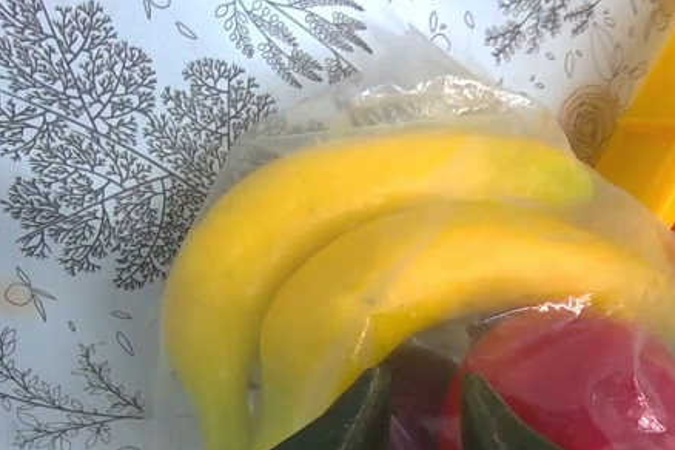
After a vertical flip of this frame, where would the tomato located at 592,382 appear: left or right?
right
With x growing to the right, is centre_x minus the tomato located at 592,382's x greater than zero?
no
